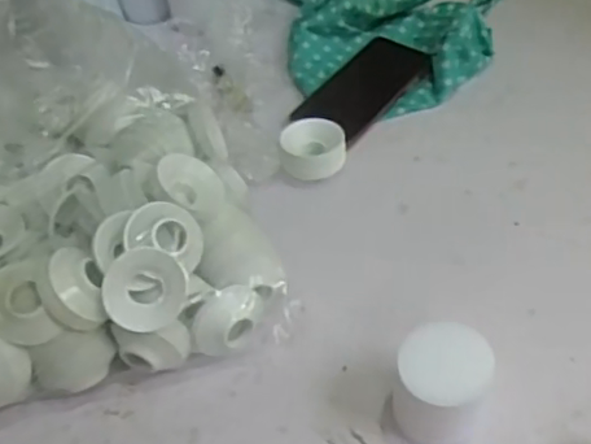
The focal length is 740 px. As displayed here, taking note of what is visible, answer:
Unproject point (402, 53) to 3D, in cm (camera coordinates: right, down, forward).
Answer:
(11.9, -18.2, 80.2)

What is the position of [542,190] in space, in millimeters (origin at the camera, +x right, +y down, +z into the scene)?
(222, -28, 644)

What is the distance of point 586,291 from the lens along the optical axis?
0.56m

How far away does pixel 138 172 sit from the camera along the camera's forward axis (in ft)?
1.87

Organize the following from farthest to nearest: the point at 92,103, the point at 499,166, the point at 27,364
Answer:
the point at 499,166 → the point at 92,103 → the point at 27,364

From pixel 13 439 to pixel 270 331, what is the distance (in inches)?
7.69

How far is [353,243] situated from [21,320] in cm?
26.9

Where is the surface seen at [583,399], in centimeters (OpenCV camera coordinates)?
(20.2, 12.3, 49.7)

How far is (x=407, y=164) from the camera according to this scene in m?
0.69

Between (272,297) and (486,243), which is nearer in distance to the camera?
(272,297)

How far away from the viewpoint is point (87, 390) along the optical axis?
1.808 feet

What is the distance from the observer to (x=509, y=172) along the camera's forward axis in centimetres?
66.6

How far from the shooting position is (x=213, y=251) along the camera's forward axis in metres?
0.56

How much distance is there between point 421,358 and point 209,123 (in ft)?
0.97

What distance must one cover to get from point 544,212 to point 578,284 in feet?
0.28

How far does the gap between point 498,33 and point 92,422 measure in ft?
1.89

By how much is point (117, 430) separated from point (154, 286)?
4.15 inches

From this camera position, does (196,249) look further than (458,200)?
No

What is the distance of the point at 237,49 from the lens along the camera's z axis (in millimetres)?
770

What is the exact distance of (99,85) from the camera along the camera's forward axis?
0.61 meters

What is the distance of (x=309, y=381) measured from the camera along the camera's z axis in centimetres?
53.5

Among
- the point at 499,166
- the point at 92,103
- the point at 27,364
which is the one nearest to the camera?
the point at 27,364
